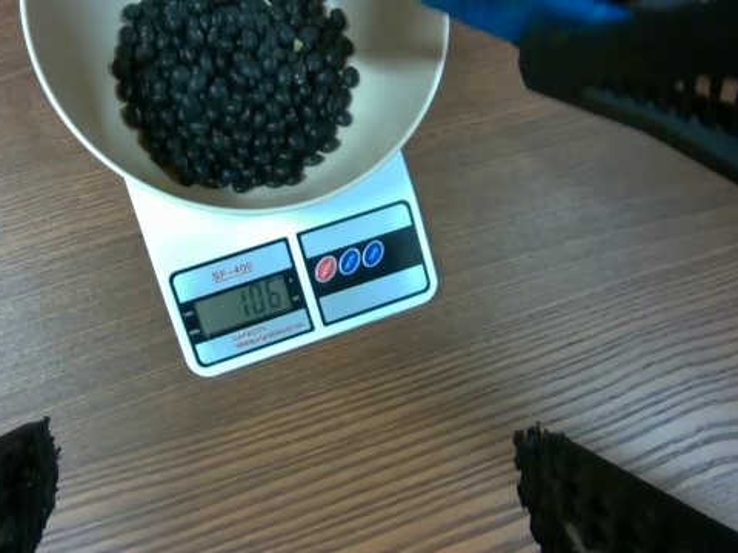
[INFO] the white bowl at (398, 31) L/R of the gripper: Right.
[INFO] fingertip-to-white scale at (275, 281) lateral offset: 1.3 cm to the left.
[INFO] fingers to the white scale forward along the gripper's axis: 17.9 cm.
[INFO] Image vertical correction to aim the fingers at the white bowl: Up.
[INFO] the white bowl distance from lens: 23.5 cm.
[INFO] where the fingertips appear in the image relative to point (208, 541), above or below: Above.
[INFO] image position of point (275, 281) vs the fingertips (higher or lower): Higher.
